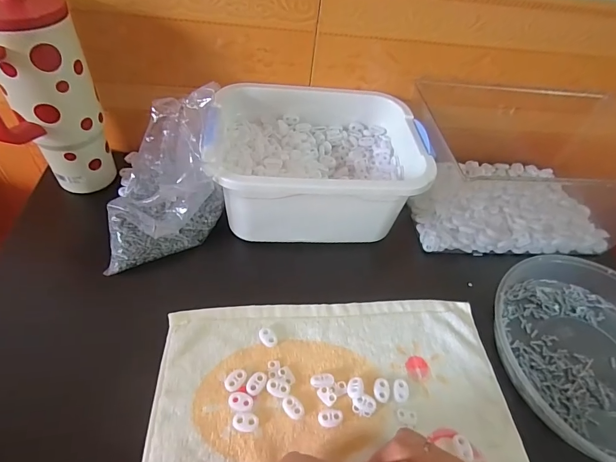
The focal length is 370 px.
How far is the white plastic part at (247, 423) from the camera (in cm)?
32.3
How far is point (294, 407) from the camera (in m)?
0.332
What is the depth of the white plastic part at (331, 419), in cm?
33.2
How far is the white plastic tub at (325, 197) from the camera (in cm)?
46.8
